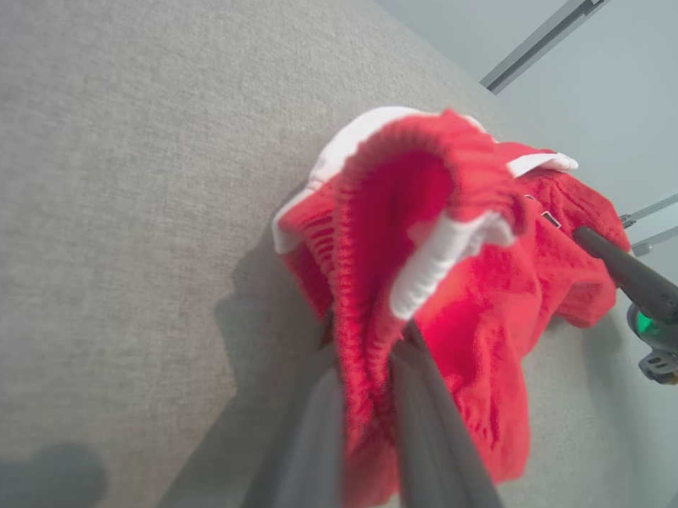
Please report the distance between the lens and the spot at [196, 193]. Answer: roughly 5 inches
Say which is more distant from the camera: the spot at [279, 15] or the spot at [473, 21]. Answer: the spot at [473, 21]
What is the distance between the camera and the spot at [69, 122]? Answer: roughly 4 inches
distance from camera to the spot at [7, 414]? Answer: roughly 3 inches
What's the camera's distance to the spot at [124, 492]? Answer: roughly 3 inches
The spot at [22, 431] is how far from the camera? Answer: roughly 3 inches
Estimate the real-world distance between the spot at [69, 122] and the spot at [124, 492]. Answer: roughly 4 inches
